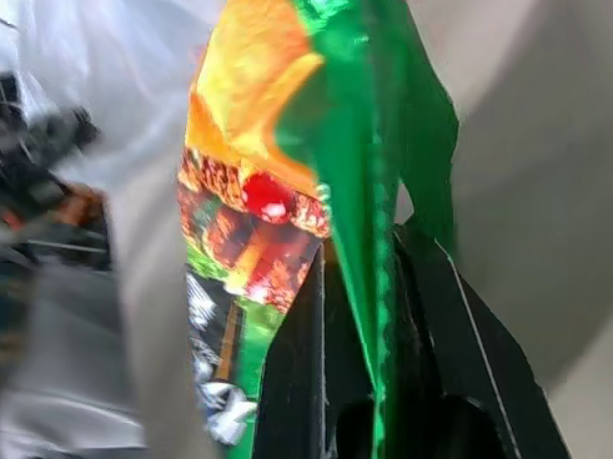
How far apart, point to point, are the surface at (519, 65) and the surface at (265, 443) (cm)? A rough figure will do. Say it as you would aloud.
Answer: seventeen centimetres
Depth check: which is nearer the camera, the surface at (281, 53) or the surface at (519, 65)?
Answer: the surface at (281, 53)
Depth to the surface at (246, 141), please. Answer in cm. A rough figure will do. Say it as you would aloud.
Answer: eleven centimetres
